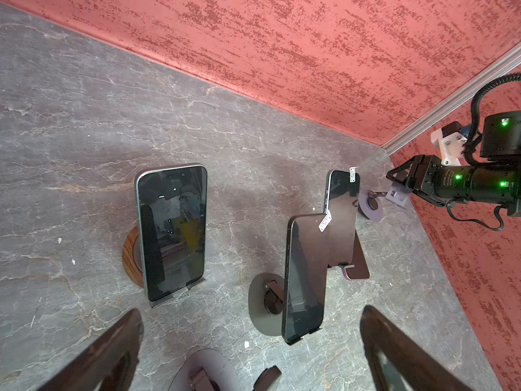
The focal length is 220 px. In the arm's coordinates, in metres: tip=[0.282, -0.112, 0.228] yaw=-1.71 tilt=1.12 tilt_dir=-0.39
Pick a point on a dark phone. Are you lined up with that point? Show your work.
Dark phone: at (170, 189)
Going straight down, the gripper lands at: (164, 342)
Offset right in the picture ≈ -0.037 m (as if seen from straight overhead; perspective puts the point's pixel right of the landing spot)
Offset up in the picture ≈ 0.112 m
Picture right, in the arm's axes = (cos(yaw), sin(yaw)) = (cos(-1.71), sin(-1.71)) = (-0.139, -0.990)
Picture up, in the arm's axes = (-sin(yaw), cos(yaw)) = (0.990, -0.139)
Move = offset right × picture right + offset up × picture up = -0.037 × (-0.139, -0.990) + 0.112 × (0.990, -0.139) = (0.116, 0.021) m
New position = tip + move = (0.282, -0.112) + (0.116, 0.021) = (0.398, -0.091) m
Length of the move = √(0.116² + 0.021²) = 0.118 m
Lined up (within 0.02 m)? 0.118 ≥ 0.02, so no
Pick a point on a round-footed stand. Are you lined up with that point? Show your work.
Round-footed stand: at (265, 306)
Going straight down, the gripper lands at: (164, 342)
Offset right in the picture ≈ 0.137 m
Offset up in the picture ≈ 0.044 m
Picture right, in the arm's axes = (cos(yaw), sin(yaw)) = (cos(-1.71), sin(-1.71)) = (-0.139, -0.990)
Picture up, in the arm's axes = (-sin(yaw), cos(yaw)) = (0.990, -0.139)
Move = offset right × picture right + offset up × picture up = 0.137 × (-0.139, -0.990) + 0.044 × (0.990, -0.139) = (0.025, -0.142) m
New position = tip + move = (0.282, -0.112) + (0.025, -0.142) = (0.307, -0.254) m
Length of the move = √(0.025² + (-0.142)²) = 0.144 m
Lined up (within 0.02 m)? 0.144 ≥ 0.02, so no
